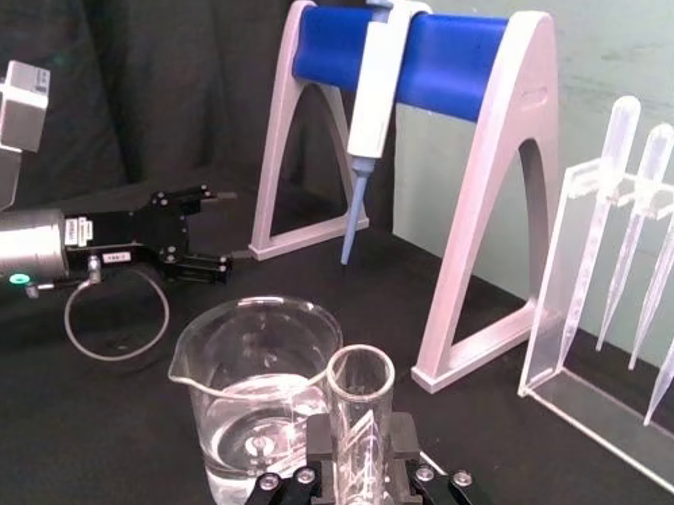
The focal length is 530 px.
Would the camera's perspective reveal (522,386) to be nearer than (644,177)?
No

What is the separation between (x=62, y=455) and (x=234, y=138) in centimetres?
67.0

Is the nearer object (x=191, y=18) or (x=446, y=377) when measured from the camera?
(x=446, y=377)

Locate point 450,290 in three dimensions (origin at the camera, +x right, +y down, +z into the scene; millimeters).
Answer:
(86, 29, 406)

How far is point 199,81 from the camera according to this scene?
2.859ft

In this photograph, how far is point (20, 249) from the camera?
399 millimetres

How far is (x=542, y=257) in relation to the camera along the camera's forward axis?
1.533ft

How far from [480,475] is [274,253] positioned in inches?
14.32

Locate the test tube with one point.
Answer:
(361,439)

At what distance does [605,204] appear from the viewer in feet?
1.15

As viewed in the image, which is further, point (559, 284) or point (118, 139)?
point (118, 139)

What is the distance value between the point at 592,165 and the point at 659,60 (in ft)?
1.38

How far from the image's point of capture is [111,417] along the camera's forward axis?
0.41 m

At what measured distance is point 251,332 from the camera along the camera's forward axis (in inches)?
13.72

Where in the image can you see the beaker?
(250,401)

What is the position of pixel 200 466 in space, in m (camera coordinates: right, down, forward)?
(-0.097, 0.153, 0.372)

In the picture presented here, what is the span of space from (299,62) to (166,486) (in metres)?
0.42

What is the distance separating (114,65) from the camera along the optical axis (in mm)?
799

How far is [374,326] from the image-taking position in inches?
20.79
